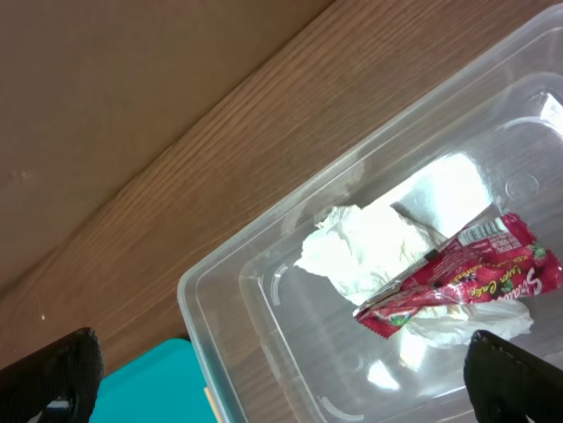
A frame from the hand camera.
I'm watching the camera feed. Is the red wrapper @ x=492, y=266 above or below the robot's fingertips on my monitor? In the image, the red wrapper @ x=492, y=266 is above the robot's fingertips.
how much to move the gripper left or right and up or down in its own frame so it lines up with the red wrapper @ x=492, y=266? Move the gripper 13.6 cm right and 6.5 cm down.
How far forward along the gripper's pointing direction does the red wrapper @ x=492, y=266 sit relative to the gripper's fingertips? 13.9 cm from the fingertips.
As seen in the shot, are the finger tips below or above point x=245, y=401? The finger tips appear above point x=245, y=401 in the shot.
